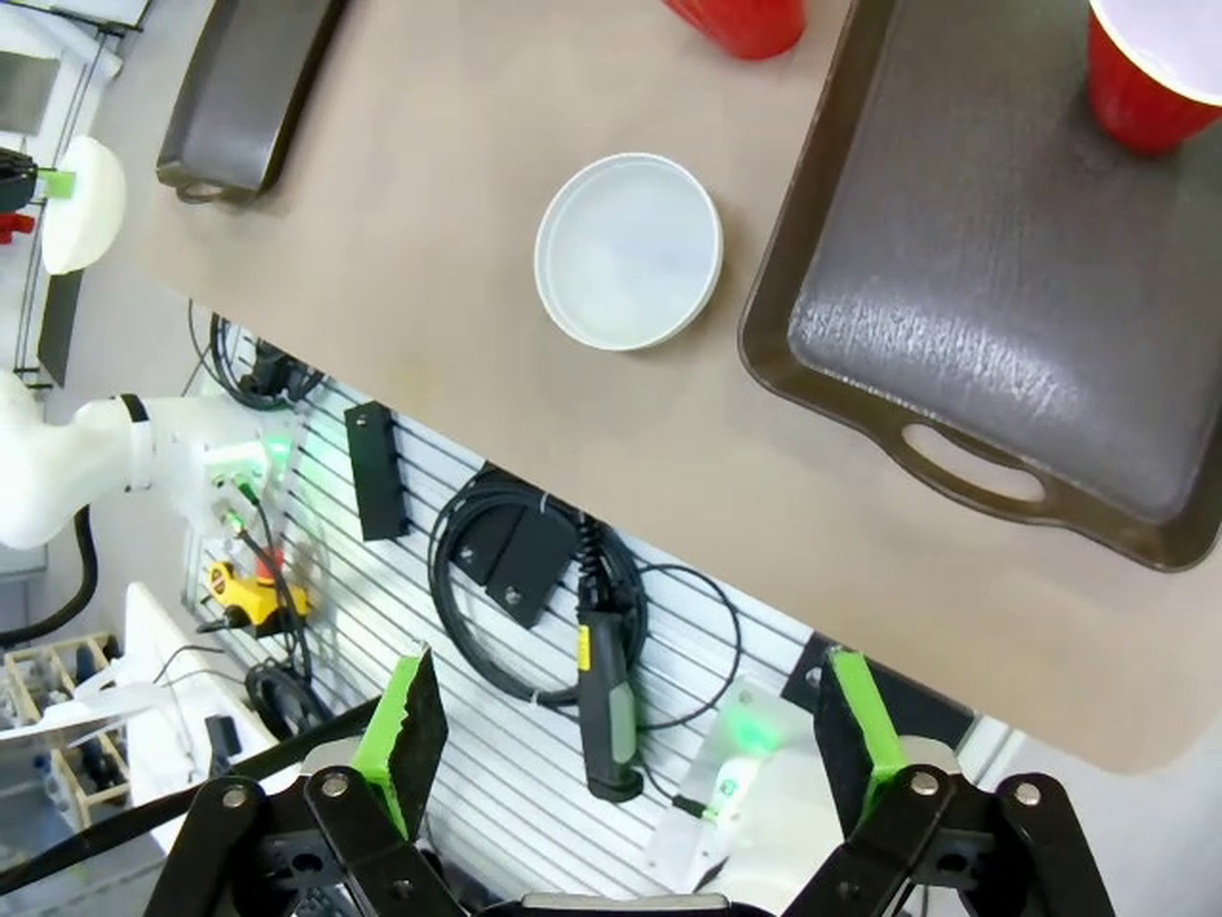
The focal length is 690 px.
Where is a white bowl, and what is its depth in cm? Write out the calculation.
Pixel: (631, 234)
Opposite edges: (629, 153), (629, 348)
Span in the image = 348 - 153 = 195 px
Actual span: about 11.3 cm
Depth = focal length * actual span / span in the image = 690 * 11.3 / 195 = 40.0 cm
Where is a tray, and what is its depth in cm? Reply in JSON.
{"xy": [990, 277], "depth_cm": 32.3}
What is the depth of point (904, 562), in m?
0.36
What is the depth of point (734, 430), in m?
0.40
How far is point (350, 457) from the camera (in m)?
0.70
